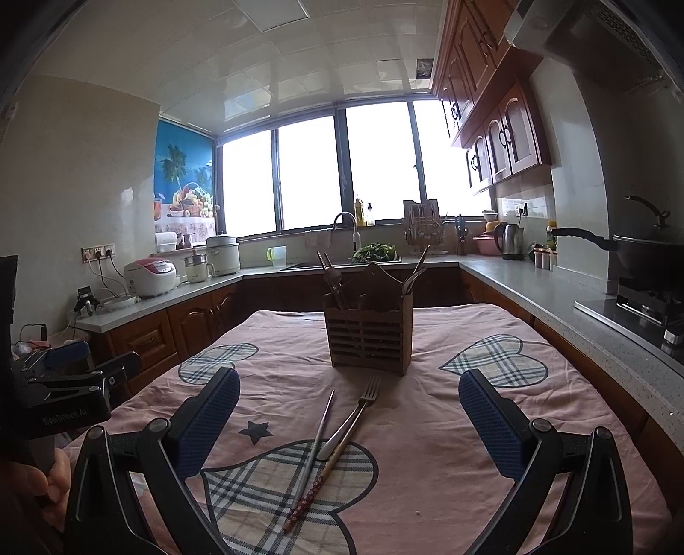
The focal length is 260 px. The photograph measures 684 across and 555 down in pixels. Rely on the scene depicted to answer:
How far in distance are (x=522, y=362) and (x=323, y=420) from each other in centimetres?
34.7

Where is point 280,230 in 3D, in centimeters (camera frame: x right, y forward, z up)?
(-62.9, 237.0, 58.4)

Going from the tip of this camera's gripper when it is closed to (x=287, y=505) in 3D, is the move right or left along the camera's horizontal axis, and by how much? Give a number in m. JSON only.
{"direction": "left", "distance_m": 0.060}

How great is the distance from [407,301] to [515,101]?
3.792ft

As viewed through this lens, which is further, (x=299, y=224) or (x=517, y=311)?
(x=299, y=224)

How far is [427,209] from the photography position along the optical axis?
5.890 ft

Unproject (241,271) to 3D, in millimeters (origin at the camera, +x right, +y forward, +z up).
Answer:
(-841, 1970, 169)

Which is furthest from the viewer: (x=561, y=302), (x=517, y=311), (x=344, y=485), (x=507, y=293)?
(x=507, y=293)

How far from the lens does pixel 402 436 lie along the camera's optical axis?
0.915 feet

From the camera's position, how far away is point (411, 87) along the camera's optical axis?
67.81 inches

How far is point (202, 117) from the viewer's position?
68.67 inches

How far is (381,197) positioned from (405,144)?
55.3 cm

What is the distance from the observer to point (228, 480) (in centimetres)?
21.5

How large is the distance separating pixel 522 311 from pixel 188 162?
267.9 centimetres

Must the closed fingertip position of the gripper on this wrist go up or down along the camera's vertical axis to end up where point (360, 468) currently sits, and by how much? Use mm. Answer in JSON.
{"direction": "down", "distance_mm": 152}

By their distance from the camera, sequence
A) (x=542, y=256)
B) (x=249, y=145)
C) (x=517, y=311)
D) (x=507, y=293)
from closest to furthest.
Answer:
(x=517, y=311) < (x=507, y=293) < (x=542, y=256) < (x=249, y=145)

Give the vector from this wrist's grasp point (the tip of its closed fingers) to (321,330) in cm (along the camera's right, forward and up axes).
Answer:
(-6.9, 55.3, -6.2)

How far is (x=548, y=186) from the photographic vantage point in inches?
42.25

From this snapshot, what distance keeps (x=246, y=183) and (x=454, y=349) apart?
8.416ft

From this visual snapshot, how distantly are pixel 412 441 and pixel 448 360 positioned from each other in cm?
22.2

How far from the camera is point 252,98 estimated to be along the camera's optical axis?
1.668m

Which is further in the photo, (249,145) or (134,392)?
(249,145)

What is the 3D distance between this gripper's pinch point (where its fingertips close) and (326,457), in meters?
0.200

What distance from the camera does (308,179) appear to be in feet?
7.436

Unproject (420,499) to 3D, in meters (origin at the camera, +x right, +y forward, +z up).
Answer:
(0.068, 0.186, -0.196)

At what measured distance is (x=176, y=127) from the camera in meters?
1.646
